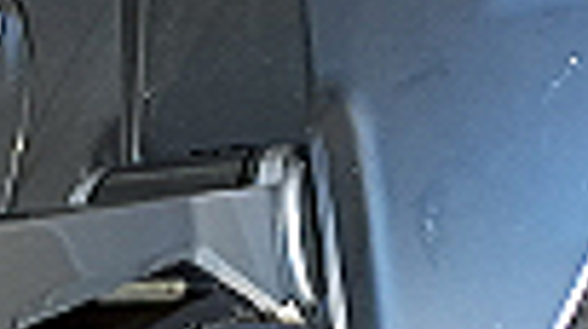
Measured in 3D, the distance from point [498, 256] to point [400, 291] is 69 mm.
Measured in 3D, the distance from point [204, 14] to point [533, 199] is 322 mm.
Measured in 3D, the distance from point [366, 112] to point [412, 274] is 124 mm.
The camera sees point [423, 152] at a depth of 387 mm.
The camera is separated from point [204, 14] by 480 mm.
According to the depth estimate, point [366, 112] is 401 mm from the camera.
